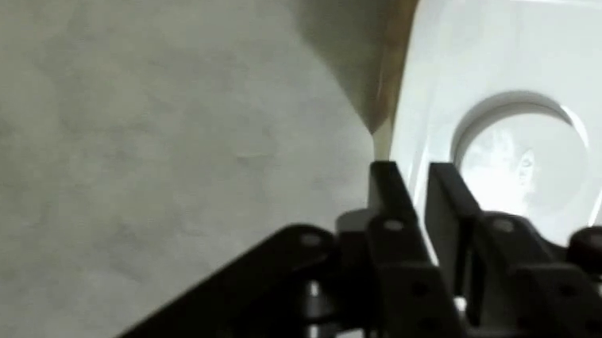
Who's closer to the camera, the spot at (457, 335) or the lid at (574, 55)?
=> The spot at (457, 335)
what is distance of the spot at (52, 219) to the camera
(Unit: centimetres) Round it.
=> 48 cm
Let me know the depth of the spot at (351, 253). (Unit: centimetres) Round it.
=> 13 cm
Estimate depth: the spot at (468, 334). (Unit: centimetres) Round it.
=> 10 cm
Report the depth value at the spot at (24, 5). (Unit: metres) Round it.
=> 0.40 m
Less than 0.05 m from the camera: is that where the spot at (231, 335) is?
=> No
